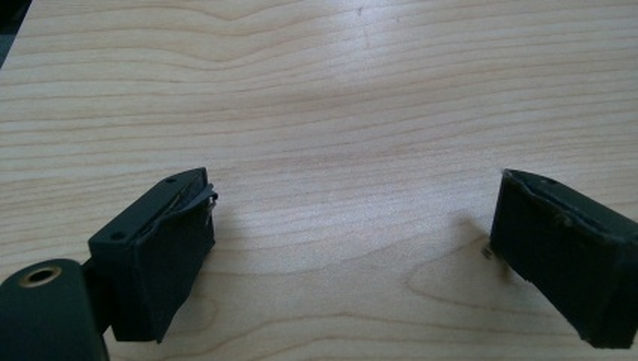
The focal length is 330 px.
The camera depth at pixel x=218, y=139 is 126 mm.
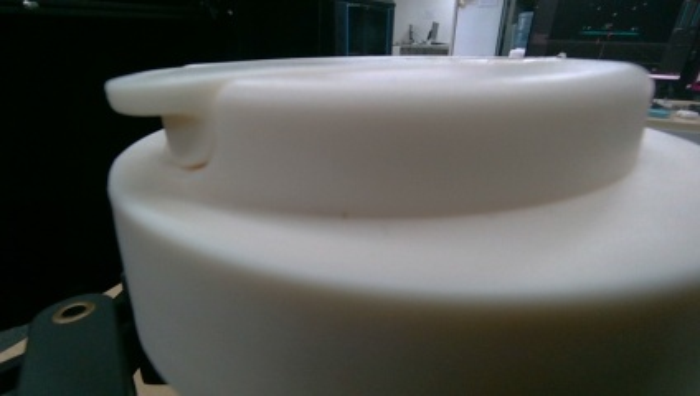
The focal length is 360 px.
The camera depth at pixel x=585, y=28 is 1863 mm.
